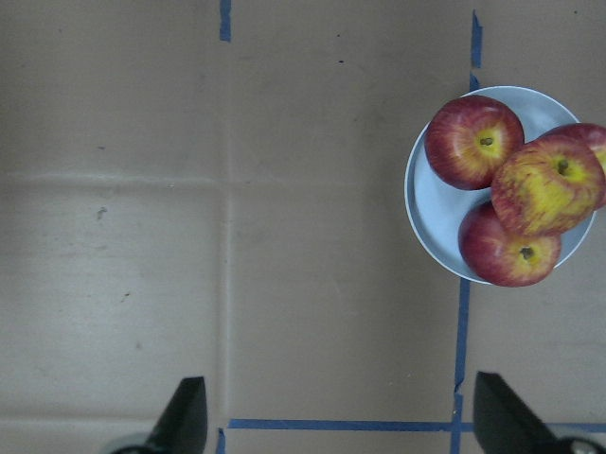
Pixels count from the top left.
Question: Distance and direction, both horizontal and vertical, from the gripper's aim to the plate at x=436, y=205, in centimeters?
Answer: right 11.0, up 5.2

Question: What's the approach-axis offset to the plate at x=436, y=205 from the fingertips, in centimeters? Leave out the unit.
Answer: 26.2

